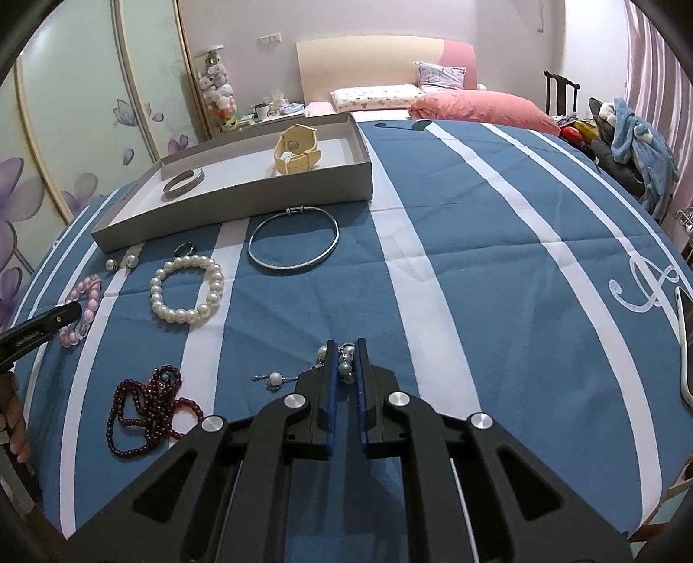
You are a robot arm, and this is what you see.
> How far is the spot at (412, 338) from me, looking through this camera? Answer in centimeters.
About 13.2 cm.
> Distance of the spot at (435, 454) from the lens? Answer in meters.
Roughly 0.053 m.
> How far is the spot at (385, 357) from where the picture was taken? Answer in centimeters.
The spot at (385, 357) sits about 12.7 cm away.
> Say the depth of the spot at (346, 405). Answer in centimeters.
11.5 cm.
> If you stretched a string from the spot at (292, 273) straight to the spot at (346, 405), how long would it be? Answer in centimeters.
Looks like 9.2 cm.
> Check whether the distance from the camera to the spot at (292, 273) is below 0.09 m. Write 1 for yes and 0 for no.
0
